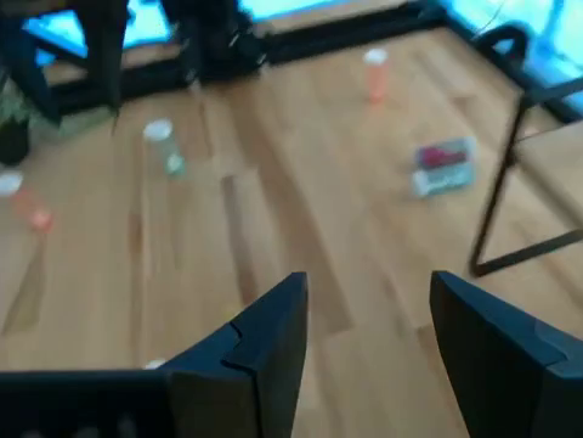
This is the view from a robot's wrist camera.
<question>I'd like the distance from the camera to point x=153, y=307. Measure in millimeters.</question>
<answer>373 mm.</answer>
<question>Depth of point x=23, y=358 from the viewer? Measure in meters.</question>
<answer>0.360 m.</answer>
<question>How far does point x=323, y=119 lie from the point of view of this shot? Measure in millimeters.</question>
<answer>517 mm.</answer>
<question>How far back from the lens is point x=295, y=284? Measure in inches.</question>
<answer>3.8 in.</answer>
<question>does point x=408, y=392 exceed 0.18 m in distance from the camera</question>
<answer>Yes.</answer>
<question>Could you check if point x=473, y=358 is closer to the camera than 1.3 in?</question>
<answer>No.</answer>
